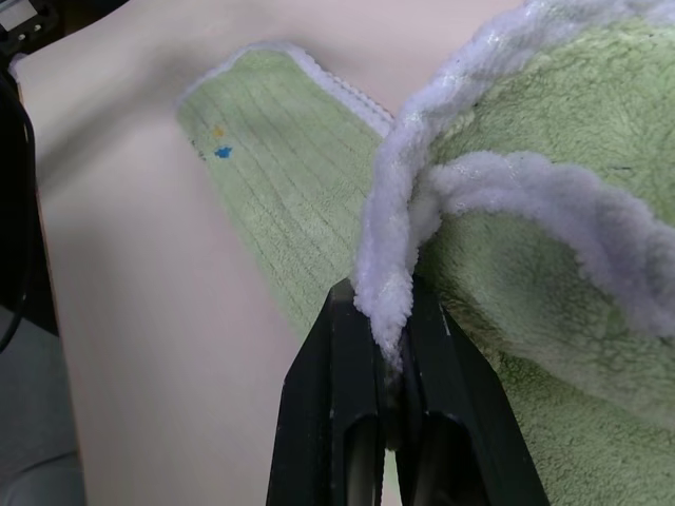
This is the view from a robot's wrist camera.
**Question:** Measure the straight-line distance from the point at <460, 222> to the point at <177, 309>. Report lengths in centimetres. Number only.
**Answer:** 18.1

**Question:** closer one? the point at <448, 212> / the point at <177, 309>
**Answer:** point at <448, 212>

**Question:** how far between the point at <151, 81> and the point at <655, 142>
Report lengths in centimetres. Number only.
**Answer:** 38.6

**Question:** Tell me the distance from the viewpoint to the point at <151, 81>. Report lengths in centimetres. Number only.
**Answer:** 36.4

**Question:** Say which is nearer to the lens: the point at <329, 127> or the point at <558, 205>.
**Answer:** point at <558, 205>

